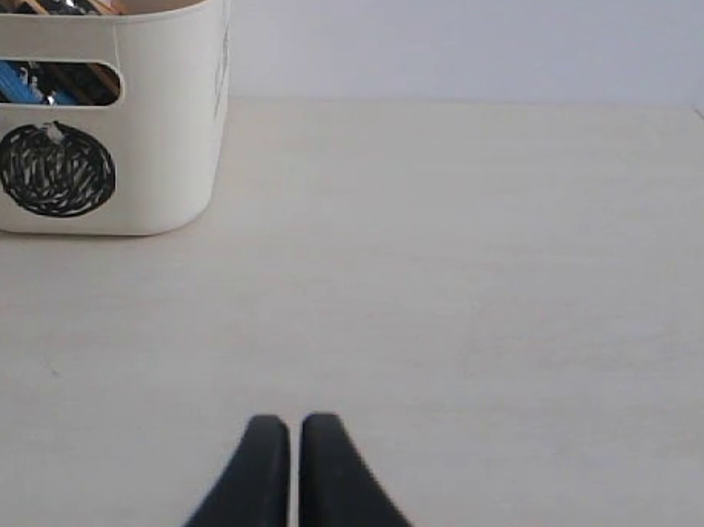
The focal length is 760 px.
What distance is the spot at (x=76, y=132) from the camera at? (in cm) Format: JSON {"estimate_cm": 41.9}
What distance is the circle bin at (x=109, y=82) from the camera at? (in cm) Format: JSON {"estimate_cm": 41.9}
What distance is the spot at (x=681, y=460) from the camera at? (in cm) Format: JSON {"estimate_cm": 36.0}
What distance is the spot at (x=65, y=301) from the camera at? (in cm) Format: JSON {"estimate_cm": 42.1}
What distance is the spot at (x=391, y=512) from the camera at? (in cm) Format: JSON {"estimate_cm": 8.8}
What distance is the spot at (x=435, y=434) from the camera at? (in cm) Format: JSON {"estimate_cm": 36.2}
